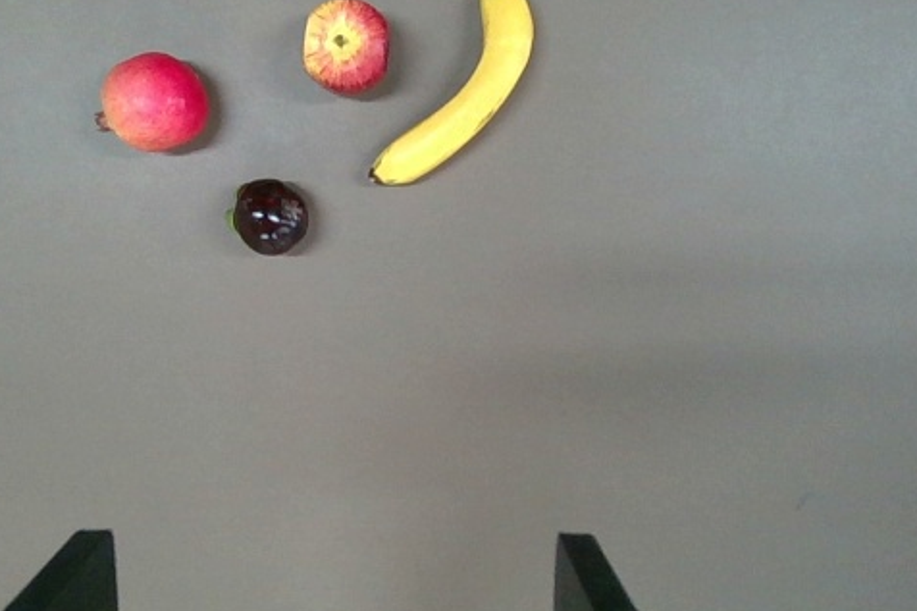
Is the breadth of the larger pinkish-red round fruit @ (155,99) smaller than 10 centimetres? yes
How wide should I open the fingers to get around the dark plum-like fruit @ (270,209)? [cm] Just about 6.1 centimetres.
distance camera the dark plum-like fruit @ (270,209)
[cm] It's 58.5 centimetres away.
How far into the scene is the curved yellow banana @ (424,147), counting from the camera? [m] Estimated at 0.585 metres.
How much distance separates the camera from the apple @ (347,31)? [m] It's 0.547 metres away.
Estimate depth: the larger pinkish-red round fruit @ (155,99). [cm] That's 56.0 centimetres.
